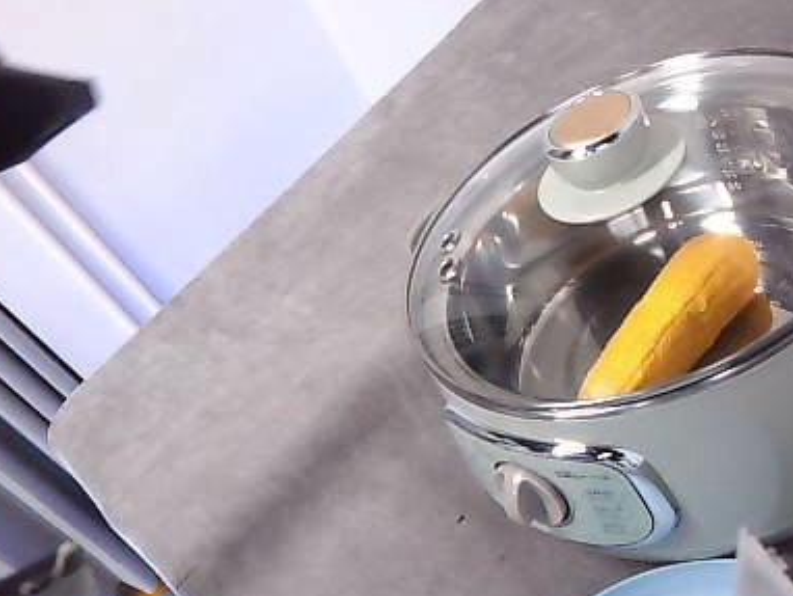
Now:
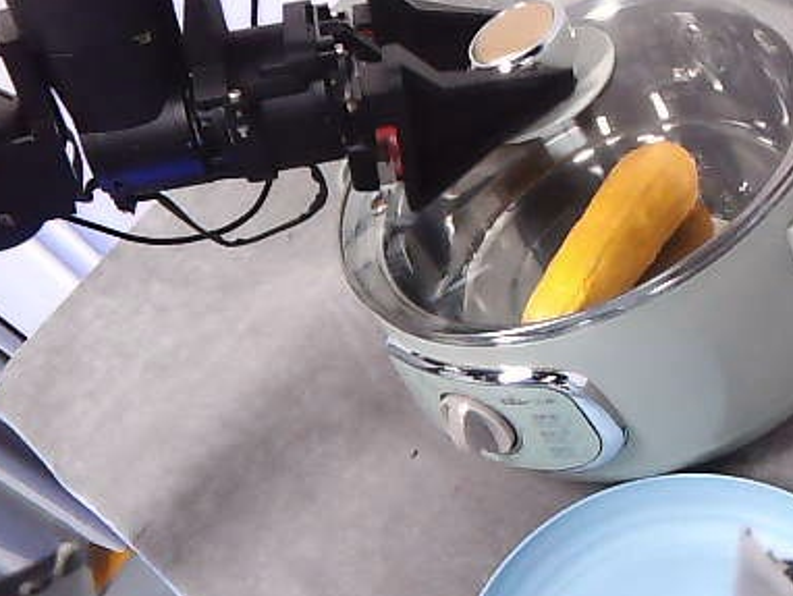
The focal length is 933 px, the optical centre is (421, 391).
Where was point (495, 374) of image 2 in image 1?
[549, 447]
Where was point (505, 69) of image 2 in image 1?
[579, 154]
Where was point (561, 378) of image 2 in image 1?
[617, 456]
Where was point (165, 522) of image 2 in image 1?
[208, 569]
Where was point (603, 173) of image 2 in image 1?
[664, 256]
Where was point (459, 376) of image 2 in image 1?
[514, 446]
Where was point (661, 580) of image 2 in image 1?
out of view
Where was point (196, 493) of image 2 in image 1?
[241, 542]
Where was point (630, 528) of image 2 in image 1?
out of view
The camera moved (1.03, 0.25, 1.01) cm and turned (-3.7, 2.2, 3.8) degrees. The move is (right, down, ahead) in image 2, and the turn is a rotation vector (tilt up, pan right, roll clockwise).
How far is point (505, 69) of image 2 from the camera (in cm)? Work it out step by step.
Match in image 1: (579, 154)
Lens distortion: small
Corrected for the turn = (579, 154) rotated by (3.7, -2.2, -3.8) degrees = (527, 81)
Shift in x = 527 - 505 = 22 px
Pixels from centre = 527 - 421 = 106 px
Depth = (focal length * move right - pixels from centre * move ahead) / shift = (933 * 1.03 - 106 * 1.01) / 22 = (960.99 - 107.06) / 22 = 853.93 / 22 = 38.8 cm
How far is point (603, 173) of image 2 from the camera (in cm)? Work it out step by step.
Match in image 1: (664, 256)
Lens distortion: small
Corrected for the turn = (664, 256) rotated by (3.7, -2.2, -3.8) degrees = (617, 181)
Shift in x = 617 - 603 = 14 px
Pixels from centre = 617 - 421 = 196 px
Depth = (focal length * move right - pixels from centre * move ahead) / shift = (933 * 1.03 - 196 * 1.01) / 14 = (960.99 - 197.96) / 14 = 763.03 / 14 = 54.5 cm
